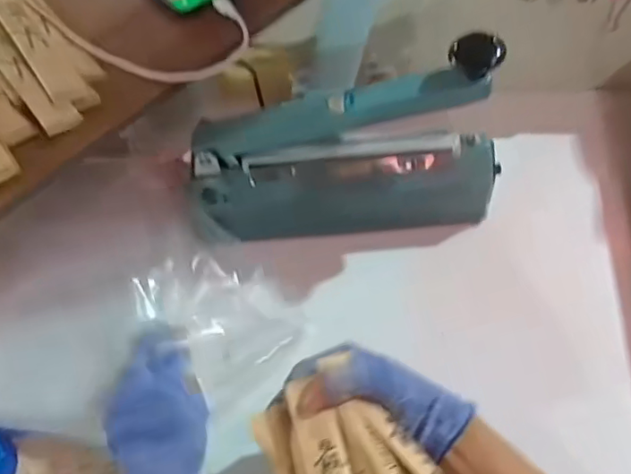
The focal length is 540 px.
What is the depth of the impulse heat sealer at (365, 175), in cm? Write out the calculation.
Opposite edges: (191, 169), (493, 143)
Physical size ≈ 28.2 cm
Size in the image = sqrt((493 - 191)^2 + (169 - 143)^2) = 303 px
Depth = focal length * physical size / size in the image = 540 * 28.2 / 303 = 50.3 cm
